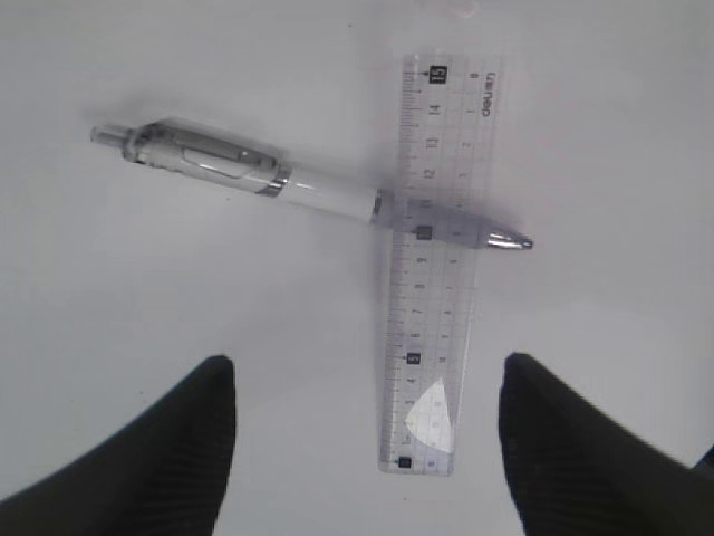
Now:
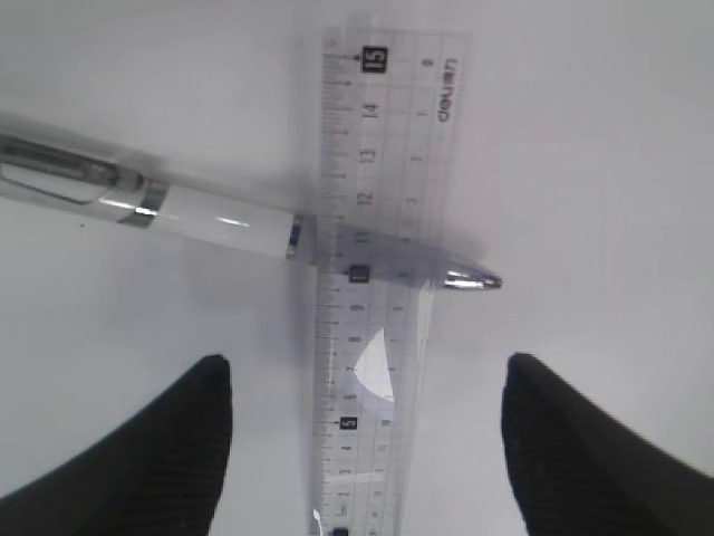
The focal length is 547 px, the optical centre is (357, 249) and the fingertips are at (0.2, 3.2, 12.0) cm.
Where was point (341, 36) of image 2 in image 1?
[416, 59]
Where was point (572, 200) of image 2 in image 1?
[586, 179]
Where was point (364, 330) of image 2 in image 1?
[426, 279]
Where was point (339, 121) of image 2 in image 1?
[412, 117]
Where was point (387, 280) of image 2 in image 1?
[445, 238]
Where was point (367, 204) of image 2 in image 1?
[431, 178]
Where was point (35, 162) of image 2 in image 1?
[206, 148]
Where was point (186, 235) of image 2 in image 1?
[302, 203]
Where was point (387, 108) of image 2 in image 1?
[446, 108]
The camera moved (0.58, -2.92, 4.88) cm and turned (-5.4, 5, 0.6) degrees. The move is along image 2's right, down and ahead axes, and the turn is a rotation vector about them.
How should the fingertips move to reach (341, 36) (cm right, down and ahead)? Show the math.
Match in image 1: (416, 59)
Lens distortion: small
Corrected for the turn = (416, 59) rotated by (5.4, -5, -0.6) degrees = (367, 0)
Shift in y = 0 - 36 = -36 px
Pixels from centre = 0 - 249 = -249 px
Depth = (focal length × move down - pixels from centre × move ahead) / shift = (547 × (-2.92) - (-249) × 4.88) / (-36) = (-1597.24 - (-1215.12)) / (-36) = -382.12 / (-36) = 10.6 cm
Right of the camera = (x - centre x) × depth / focal length = (341 - 357) × 10.6 / 547 = -0.3 cm
Down from the camera = (y - centre y) × depth / focal length = (36 - 249) × 10.6 / 547 = -4.1 cm
Offset = (right, down, depth) - fingertips = (-0.3, -4.1, 10.6) - (0.2, 3.2, 12.0) = (-0.5, -7.3, -1.4) cm
Would closing now pinch that exact spot? no
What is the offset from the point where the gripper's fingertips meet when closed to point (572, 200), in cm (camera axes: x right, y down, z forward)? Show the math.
Match in image 1: (586, 179)
Lens distortion: small
Corrected for the turn = (586, 179) rotated by (5.4, -5, -0.6) degrees = (534, 127)
Shift in y = 127 - 200 = -73 px
Pixels from centre = 127 - 249 = -122 px
Depth = (focal length × move down - pixels from centre × move ahead) / shift = (547 × (-2.92) - (-122) × 4.88) / (-73) = (-1597.24 - (-595.36)) / (-73) = -1001.88 / (-73) = 13.7 cm
Right of the camera = (x - centre x) × depth / focal length = (572 - 357) × 13.7 / 547 = 5.4 cm
Down from the camera = (y - centre y) × depth / focal length = (200 - 249) × 13.7 / 547 = -1.2 cm
Offset = (right, down, depth) - fingertips = (5.4, -1.2, 13.7) - (0.2, 3.2, 12.0) = (5.2, -4.4, 1.7) cm
Would closing now pinch that exact spot? no
